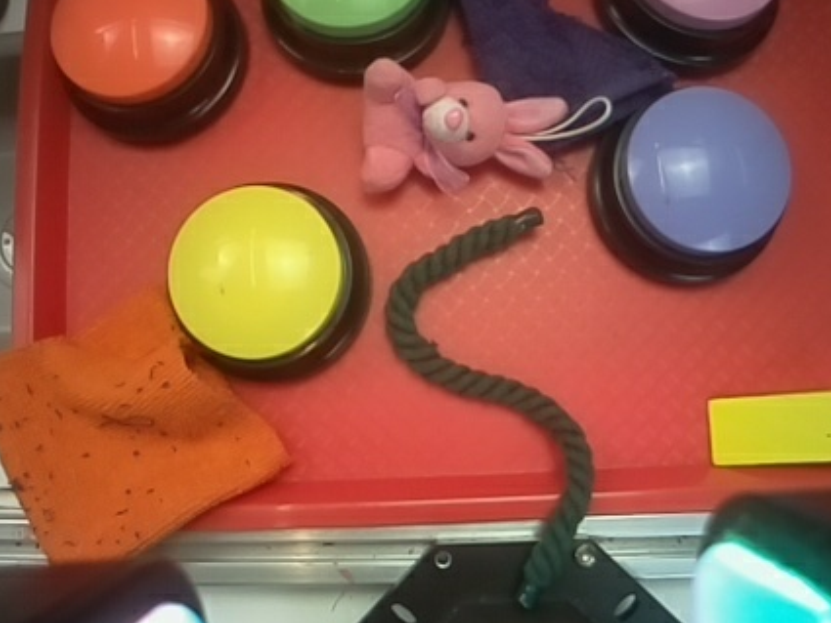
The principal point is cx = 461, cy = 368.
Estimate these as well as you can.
position of the orange button wrt camera, x right, y down, z forward, units inches?
=> (-5.6, -5.8, 10.5)
